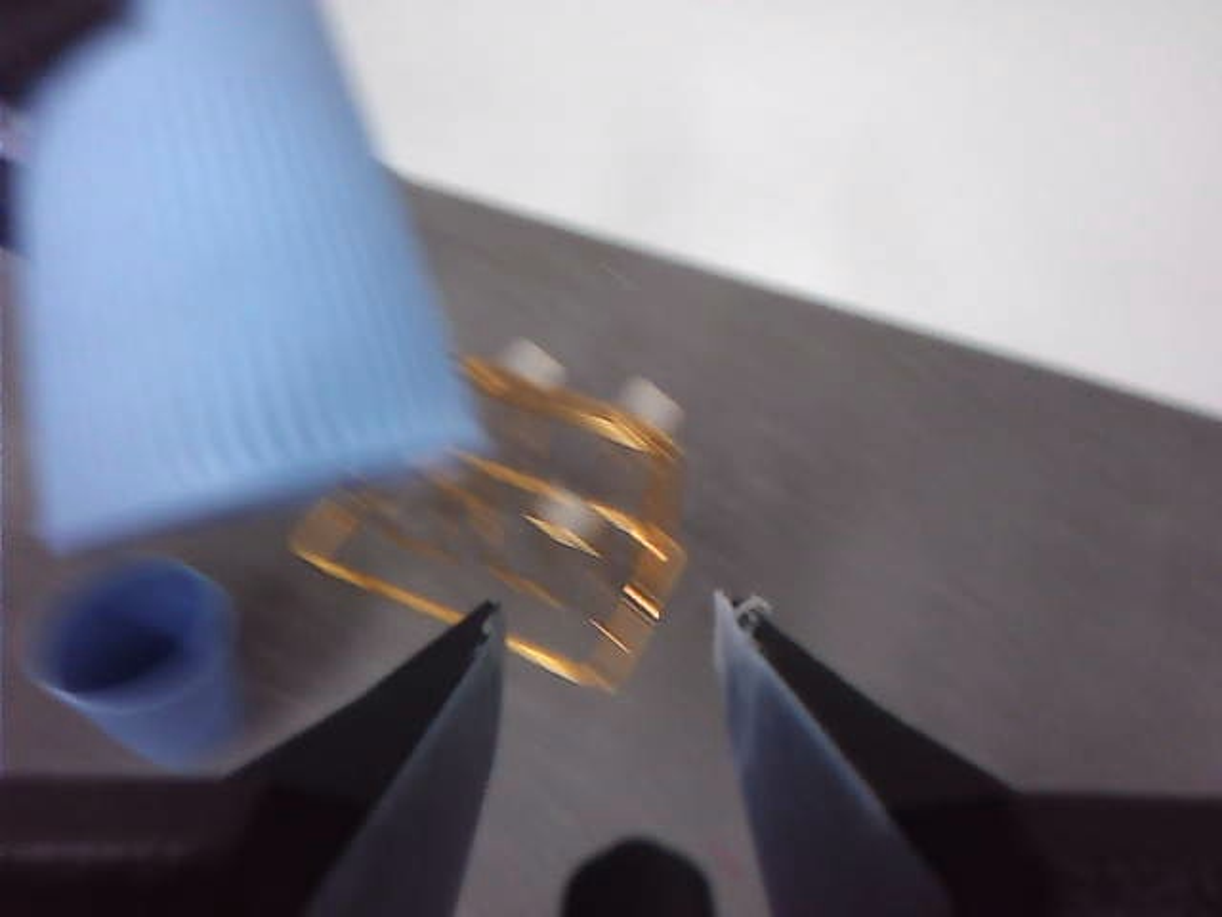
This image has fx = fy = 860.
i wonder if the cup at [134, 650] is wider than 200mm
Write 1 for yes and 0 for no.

0

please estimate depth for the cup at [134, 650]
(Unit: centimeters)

Looks like 49cm.

